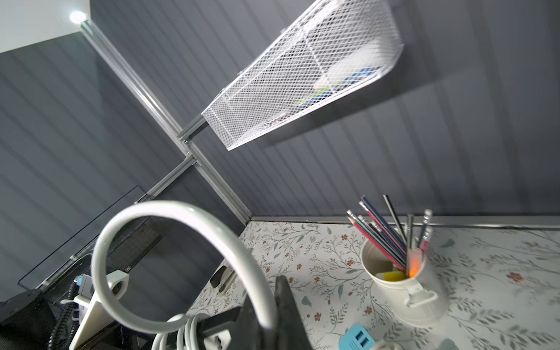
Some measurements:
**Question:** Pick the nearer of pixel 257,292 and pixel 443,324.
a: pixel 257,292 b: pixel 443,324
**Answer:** a

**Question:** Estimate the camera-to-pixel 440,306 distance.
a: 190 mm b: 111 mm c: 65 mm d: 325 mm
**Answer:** d

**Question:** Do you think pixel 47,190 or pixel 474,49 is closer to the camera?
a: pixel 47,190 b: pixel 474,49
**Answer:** b

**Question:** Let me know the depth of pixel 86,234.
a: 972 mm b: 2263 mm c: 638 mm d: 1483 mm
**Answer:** c

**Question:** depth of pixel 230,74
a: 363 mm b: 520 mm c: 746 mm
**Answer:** b

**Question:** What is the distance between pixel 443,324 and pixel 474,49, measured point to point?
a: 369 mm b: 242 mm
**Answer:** a

